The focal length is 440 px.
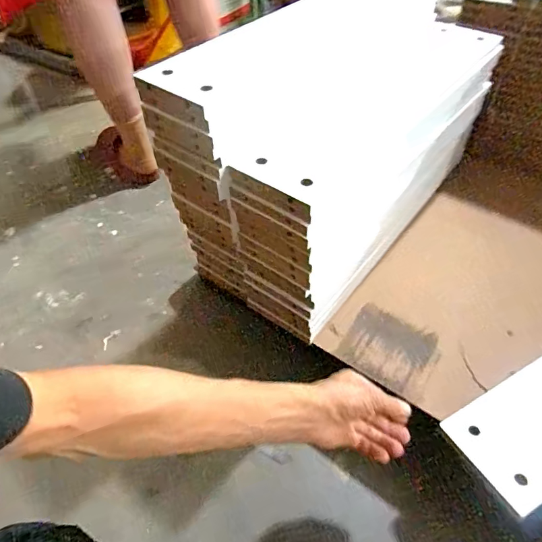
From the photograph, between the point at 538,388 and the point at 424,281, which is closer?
the point at 538,388

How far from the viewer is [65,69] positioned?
5.304ft

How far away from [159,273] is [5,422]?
63.4 centimetres

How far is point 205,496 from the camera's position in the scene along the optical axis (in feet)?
2.080

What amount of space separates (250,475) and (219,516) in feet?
0.217

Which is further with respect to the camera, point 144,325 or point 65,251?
point 65,251

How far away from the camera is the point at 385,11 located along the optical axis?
70.3cm

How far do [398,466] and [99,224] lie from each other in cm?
77.1

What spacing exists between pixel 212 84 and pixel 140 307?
1.631ft

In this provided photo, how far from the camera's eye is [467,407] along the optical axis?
564mm

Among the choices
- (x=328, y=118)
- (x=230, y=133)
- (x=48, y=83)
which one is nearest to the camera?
(x=230, y=133)

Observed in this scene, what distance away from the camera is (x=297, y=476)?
2.098ft

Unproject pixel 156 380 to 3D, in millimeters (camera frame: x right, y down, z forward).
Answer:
(-99, 94, 381)

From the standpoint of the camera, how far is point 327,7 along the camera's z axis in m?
0.651

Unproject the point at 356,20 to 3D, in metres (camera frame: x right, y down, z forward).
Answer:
(0.130, -0.383, 0.666)

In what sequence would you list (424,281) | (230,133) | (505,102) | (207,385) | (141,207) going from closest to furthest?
1. (207,385)
2. (230,133)
3. (424,281)
4. (505,102)
5. (141,207)

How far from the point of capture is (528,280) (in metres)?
0.717

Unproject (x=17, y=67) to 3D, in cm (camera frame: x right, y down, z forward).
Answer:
(-93.2, -74.9, 157.0)

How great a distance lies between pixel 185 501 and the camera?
2.065ft

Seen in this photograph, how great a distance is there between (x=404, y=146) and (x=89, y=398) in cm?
52.8

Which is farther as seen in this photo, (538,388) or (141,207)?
(141,207)

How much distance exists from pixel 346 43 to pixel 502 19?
33.0 centimetres

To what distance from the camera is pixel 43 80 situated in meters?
1.544
